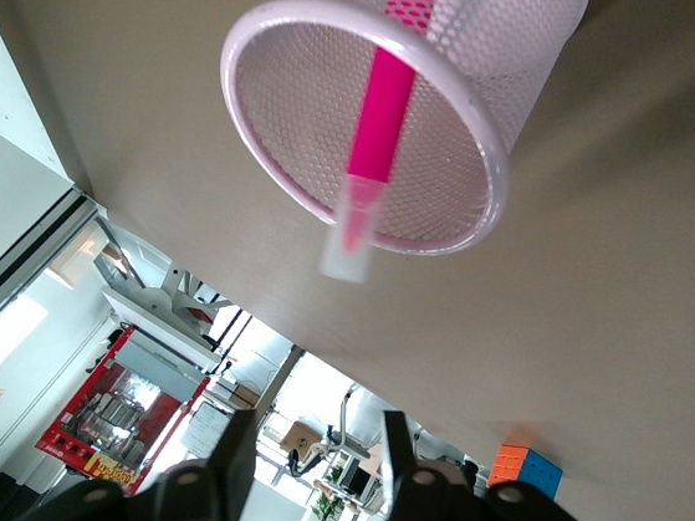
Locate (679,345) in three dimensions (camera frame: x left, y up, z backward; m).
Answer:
(-0.198, -0.050, -0.285)

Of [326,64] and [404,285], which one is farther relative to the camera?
[404,285]

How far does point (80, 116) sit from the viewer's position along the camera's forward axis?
0.459 m

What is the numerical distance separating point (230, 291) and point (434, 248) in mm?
606

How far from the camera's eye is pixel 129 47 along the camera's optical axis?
1.056ft

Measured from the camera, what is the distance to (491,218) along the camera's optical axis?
12.9cm

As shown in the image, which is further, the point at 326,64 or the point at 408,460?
the point at 326,64

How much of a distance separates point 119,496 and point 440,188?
0.125 meters

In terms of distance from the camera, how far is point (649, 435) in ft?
1.328

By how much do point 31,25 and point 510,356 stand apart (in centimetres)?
46.6

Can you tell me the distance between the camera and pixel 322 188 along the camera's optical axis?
17.1 cm

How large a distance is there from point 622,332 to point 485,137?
263 mm

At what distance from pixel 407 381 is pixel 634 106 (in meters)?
0.508

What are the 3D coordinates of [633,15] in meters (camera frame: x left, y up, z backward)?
(-0.094, 0.081, -0.157)

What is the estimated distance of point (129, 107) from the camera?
395 mm

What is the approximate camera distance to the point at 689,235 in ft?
0.712

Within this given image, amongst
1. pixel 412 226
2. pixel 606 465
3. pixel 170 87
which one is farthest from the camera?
pixel 606 465

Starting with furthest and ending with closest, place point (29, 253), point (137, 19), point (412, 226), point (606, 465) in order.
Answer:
1. point (29, 253)
2. point (606, 465)
3. point (137, 19)
4. point (412, 226)

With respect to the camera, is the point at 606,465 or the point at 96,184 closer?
the point at 606,465

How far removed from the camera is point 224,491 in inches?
4.81

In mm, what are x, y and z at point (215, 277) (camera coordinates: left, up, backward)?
(190, -25, -694)

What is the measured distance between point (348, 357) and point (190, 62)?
18.73 inches

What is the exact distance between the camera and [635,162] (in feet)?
0.658
